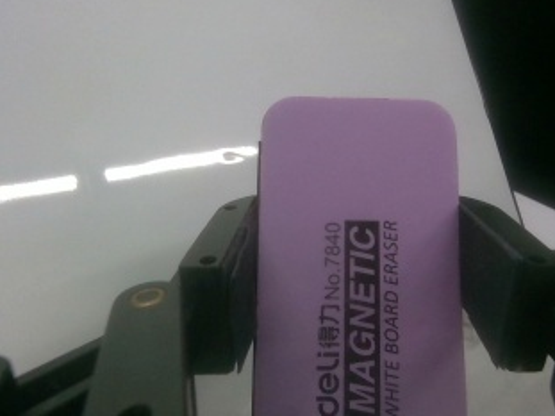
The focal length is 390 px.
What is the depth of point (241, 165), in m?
0.202
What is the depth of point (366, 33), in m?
0.277
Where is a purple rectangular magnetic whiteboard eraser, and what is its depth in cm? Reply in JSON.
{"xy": [357, 345], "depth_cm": 8.0}
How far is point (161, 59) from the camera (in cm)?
18.9
